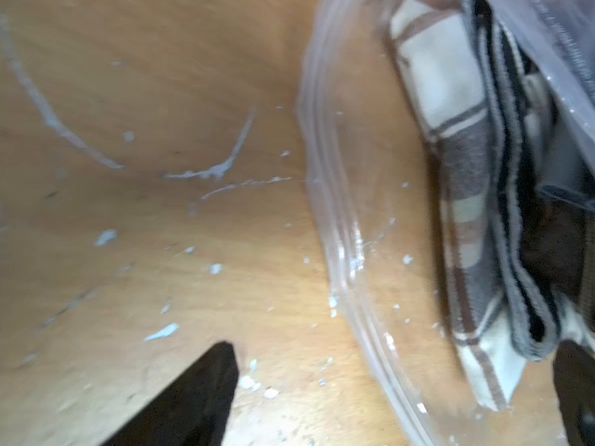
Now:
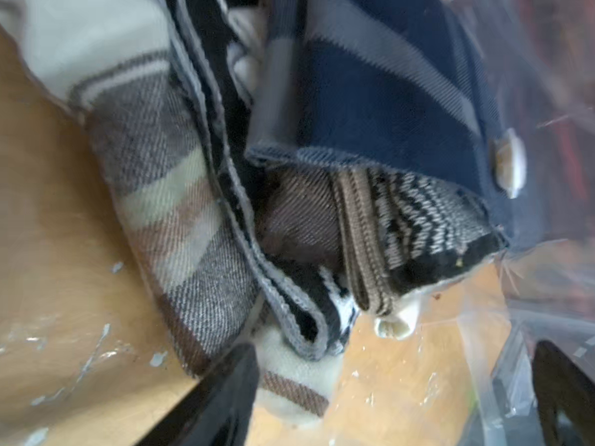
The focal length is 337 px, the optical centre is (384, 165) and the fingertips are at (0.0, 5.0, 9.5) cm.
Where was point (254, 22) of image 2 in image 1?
[541, 85]
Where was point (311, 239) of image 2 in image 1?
[560, 262]
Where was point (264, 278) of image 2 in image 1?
[511, 278]
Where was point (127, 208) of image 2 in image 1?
[456, 207]
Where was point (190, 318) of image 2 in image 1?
[471, 291]
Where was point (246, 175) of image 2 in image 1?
[522, 200]
